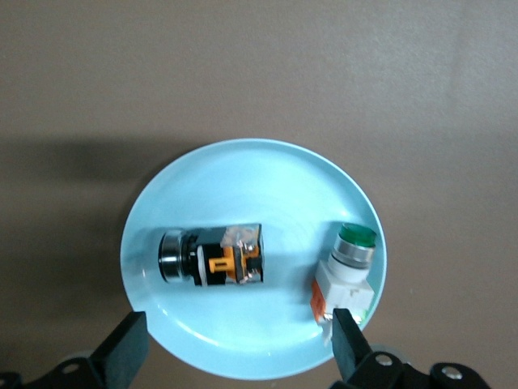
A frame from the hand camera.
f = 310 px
Seen from the wrist camera, the orange switch at (x=212, y=256) is offset from the fingertips by 0.8 inches to the left.
In the wrist view, the vertical jog that puts the tool tip in line with the orange switch at (x=212, y=256) is 0.9 inches up.
Along the tool axis, the orange switch at (x=212, y=256) sits beyond the tool tip by 1.4 inches.
